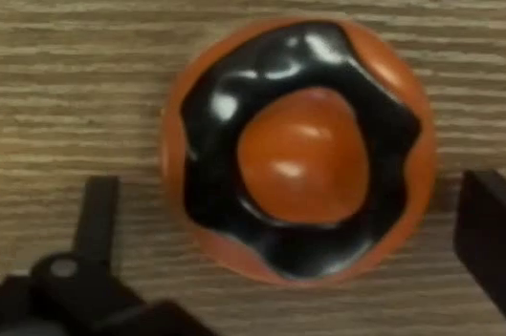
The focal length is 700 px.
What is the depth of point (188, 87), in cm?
15.5
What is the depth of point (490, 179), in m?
0.155
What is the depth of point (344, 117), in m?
0.148
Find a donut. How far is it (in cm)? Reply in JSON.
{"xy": [300, 153], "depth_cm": 14.8}
